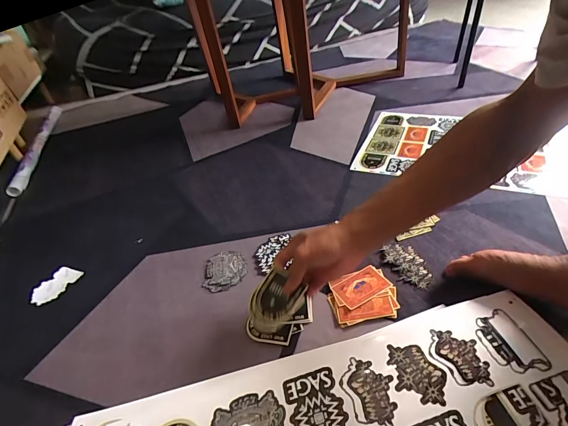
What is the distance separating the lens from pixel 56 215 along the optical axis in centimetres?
74.1

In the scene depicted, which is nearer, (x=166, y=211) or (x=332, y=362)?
(x=332, y=362)

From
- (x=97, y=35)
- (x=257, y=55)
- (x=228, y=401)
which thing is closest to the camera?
(x=228, y=401)

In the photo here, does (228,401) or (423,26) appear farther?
(423,26)

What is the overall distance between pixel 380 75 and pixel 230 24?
0.684 metres

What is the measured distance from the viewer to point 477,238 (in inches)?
20.46

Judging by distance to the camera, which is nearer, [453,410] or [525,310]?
[453,410]

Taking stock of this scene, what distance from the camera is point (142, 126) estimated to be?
42.19 inches

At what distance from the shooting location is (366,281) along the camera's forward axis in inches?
19.22

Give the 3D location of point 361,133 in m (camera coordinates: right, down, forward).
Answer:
(0.211, -0.213, 0.846)

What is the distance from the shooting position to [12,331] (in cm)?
52.9

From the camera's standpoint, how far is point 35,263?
0.638m

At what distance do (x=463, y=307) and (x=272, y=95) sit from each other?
0.923 meters

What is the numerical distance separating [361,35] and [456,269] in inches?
58.25

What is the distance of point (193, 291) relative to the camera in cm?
53.5

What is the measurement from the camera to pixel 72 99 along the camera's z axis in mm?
1339

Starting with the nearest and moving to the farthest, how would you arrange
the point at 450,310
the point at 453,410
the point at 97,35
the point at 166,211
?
the point at 453,410 → the point at 450,310 → the point at 166,211 → the point at 97,35

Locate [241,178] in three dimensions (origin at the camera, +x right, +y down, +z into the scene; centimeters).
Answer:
(-9.8, -8.3, 78.5)

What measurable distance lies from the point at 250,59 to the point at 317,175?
3.393 feet

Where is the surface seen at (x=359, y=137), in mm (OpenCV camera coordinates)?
(205, -201, 845)

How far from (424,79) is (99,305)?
1.136 metres

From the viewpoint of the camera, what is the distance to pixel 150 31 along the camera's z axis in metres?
1.267

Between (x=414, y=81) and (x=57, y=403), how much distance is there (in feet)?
3.922
